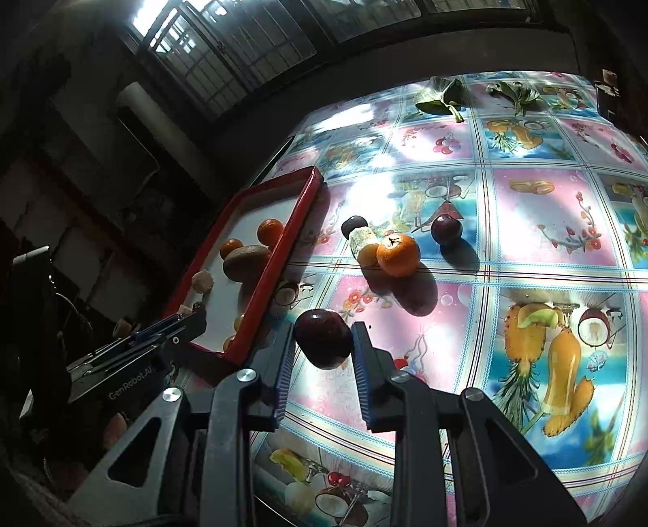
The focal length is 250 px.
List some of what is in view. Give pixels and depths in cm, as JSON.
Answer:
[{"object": "tangerine", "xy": [398, 254], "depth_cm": 18.1}, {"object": "dark plum", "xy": [323, 339], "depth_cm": 11.0}]

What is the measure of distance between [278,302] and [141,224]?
180.6cm

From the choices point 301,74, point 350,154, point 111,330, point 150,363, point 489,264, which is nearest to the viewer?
point 150,363

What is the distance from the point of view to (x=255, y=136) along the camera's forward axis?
158.2cm

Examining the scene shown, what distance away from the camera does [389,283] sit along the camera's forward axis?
0.669 feet

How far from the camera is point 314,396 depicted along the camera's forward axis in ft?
0.576

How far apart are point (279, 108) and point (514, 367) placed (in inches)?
66.42

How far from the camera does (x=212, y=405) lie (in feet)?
0.195

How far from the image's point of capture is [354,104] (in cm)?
50.3

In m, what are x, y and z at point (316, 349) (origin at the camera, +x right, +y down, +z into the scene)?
(-0.002, 0.038, 0.111)

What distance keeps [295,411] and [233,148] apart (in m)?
1.983

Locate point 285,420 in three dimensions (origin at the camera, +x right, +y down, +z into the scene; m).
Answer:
(-0.028, 0.122, 0.171)

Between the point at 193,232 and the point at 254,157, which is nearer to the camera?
the point at 193,232

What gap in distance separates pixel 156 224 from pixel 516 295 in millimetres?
1827

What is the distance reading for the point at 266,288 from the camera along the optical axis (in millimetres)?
255

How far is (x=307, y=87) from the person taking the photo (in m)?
1.179

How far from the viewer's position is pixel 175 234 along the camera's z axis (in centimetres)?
154.0

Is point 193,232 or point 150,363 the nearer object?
point 150,363
